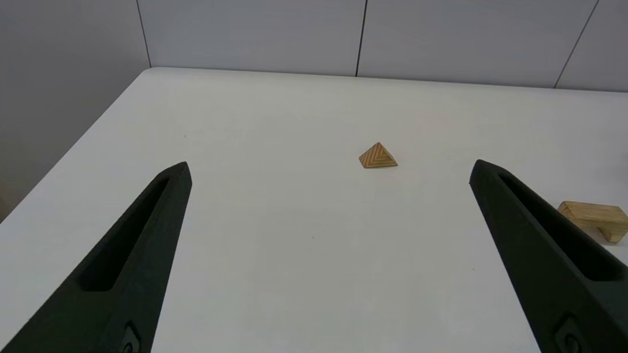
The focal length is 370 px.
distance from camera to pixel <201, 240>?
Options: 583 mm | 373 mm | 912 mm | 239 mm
373 mm
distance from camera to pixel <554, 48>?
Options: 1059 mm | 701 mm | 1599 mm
701 mm
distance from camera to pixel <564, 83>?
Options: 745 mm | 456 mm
745 mm
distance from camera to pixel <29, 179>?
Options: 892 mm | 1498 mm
892 mm
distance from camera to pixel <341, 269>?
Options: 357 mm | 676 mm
357 mm
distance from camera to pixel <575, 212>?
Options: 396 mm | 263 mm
396 mm
